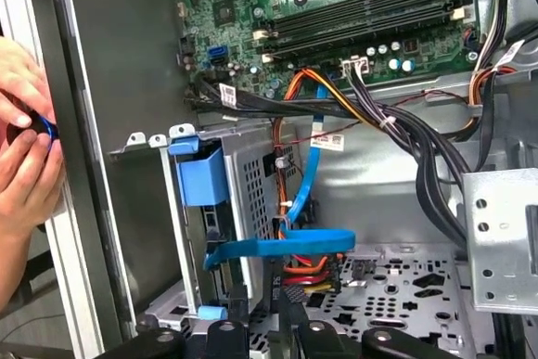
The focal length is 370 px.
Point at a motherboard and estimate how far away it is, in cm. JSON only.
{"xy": [273, 6], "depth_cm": 31.8}
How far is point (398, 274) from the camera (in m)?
0.288
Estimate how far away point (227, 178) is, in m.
0.218
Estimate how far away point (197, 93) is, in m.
0.349
